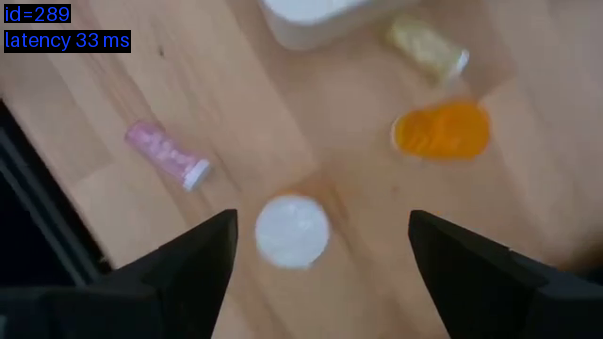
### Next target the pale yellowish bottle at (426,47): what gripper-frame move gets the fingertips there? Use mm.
89 millimetres to the right / 62 millimetres up / 163 millimetres forward

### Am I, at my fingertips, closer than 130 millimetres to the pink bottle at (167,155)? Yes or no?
No

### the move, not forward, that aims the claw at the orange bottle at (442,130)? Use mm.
82 millimetres to the right / 10 millimetres up

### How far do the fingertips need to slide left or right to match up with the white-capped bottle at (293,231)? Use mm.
15 millimetres to the left

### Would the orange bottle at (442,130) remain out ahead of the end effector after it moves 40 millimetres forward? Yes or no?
Yes

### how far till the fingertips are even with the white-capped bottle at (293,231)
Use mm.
~67 millimetres

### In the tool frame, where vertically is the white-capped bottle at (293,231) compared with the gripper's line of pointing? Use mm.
45 millimetres down

